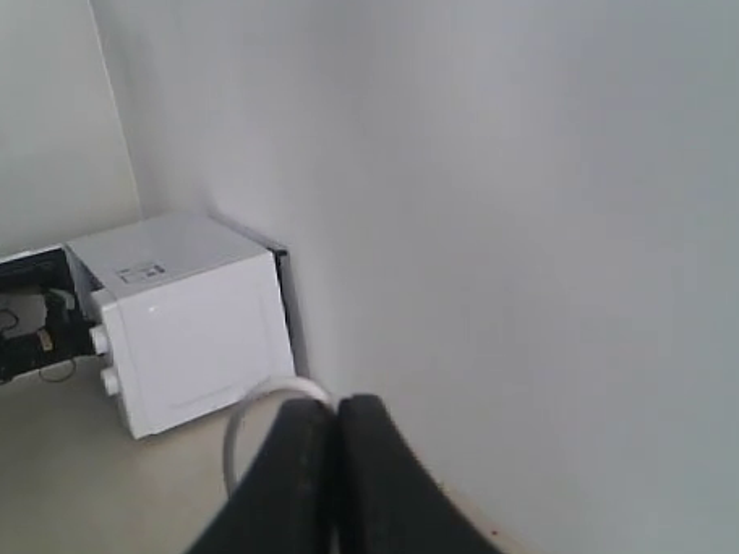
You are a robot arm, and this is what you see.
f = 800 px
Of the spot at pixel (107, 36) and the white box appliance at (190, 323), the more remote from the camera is the spot at pixel (107, 36).
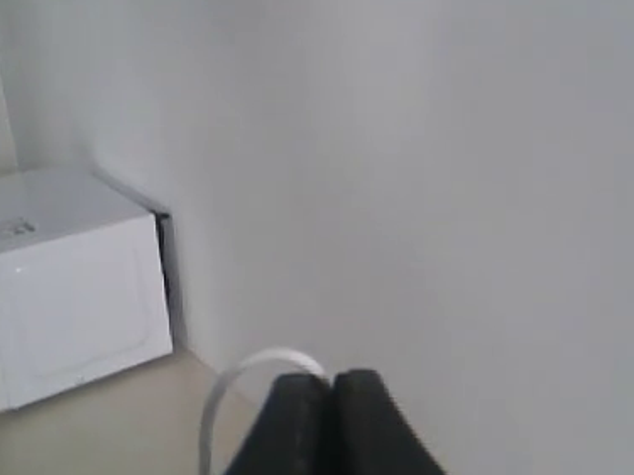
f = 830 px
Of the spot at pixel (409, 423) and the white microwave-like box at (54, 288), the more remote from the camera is the white microwave-like box at (54, 288).
